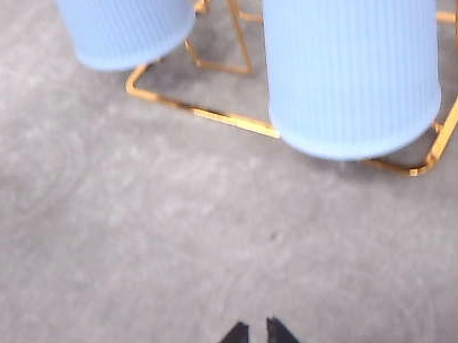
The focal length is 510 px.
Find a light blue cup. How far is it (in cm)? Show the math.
Pixel: (351, 26)
Edge pixels: (267, 55), (437, 46)
Span in pixels = √((437 - 267)² + (55 - 46)²) = 170 px
True span ≈ 7.1 cm
Distance = focal length × true span / span in pixels = 510 × 7.1 / 170 = 21.3 cm
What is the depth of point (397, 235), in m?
0.25
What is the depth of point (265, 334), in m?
0.24
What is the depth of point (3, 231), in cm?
31.8
